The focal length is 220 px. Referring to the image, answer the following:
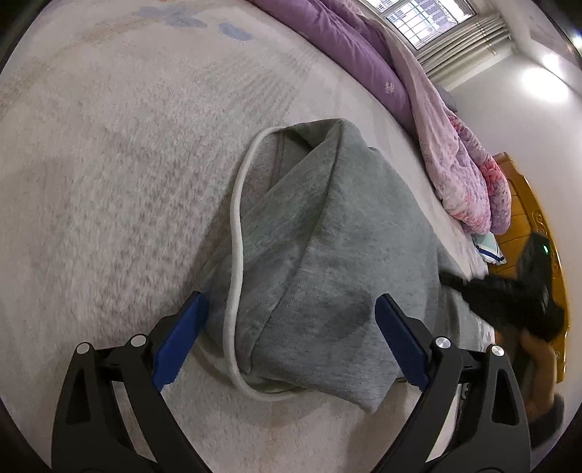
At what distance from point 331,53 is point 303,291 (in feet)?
1.909

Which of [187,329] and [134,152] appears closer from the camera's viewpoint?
[187,329]

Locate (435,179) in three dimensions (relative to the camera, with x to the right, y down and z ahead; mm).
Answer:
(422, -163, 543)

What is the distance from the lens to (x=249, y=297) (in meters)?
0.106

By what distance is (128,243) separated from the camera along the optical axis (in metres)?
0.092

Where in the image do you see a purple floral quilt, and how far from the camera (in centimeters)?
[363, 54], 41.9 centimeters

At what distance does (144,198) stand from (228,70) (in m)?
0.167

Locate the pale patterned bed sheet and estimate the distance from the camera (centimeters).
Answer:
(108, 181), 9.1 centimeters

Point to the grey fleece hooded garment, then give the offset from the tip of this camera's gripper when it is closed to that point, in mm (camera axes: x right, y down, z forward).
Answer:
[327,254], offset (20, -24, -12)

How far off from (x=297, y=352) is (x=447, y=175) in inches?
26.65

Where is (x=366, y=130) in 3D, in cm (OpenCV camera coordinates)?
(13.0, -18.1, 34.1)

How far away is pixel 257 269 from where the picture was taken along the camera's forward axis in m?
0.115

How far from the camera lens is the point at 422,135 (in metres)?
0.520

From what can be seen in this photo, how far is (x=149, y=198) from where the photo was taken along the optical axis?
0.105 meters

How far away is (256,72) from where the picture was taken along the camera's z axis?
205 mm

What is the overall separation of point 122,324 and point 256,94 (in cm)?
22.1

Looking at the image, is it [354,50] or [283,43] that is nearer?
[283,43]

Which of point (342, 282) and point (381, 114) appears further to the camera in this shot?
point (381, 114)

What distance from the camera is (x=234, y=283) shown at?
10.5 centimetres

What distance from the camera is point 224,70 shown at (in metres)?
0.174
